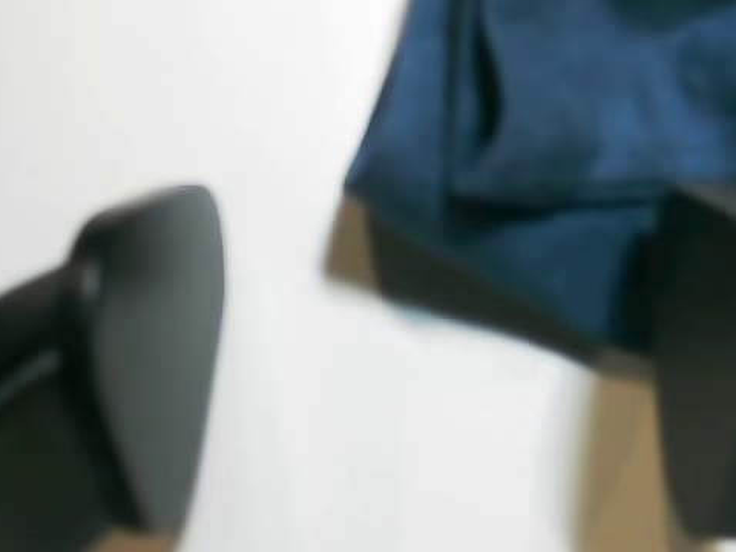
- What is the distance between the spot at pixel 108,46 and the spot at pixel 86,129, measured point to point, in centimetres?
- roughly 1.4 centimetres
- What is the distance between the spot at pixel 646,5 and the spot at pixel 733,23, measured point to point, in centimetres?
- roughly 1.4 centimetres
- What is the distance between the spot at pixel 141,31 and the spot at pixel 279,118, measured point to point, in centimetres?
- roughly 2.7 centimetres
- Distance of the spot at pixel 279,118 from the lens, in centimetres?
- roughly 13.3 centimetres
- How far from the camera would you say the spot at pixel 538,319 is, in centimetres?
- roughly 12.4 centimetres
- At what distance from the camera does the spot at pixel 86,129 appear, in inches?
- roughly 5.3 inches
